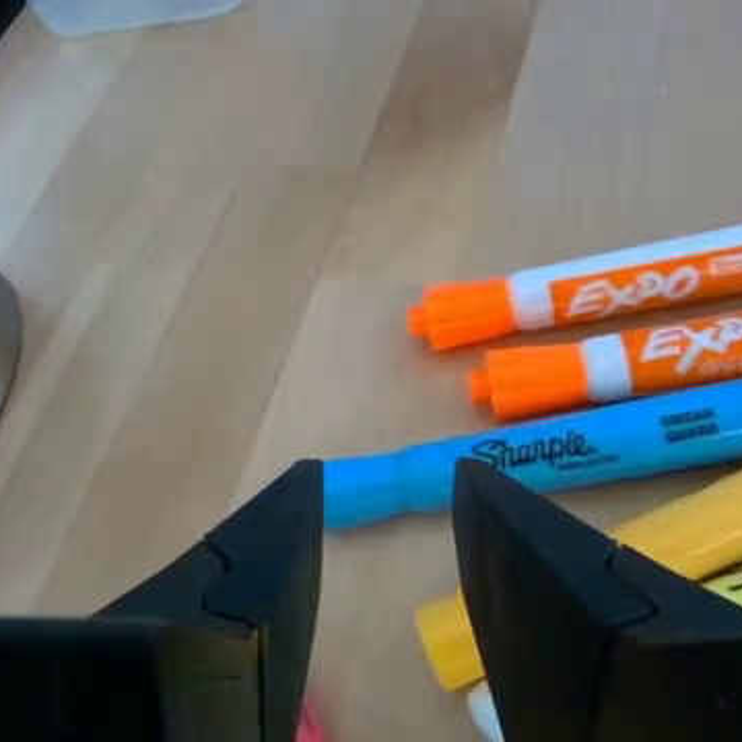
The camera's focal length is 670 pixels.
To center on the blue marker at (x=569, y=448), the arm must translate right.
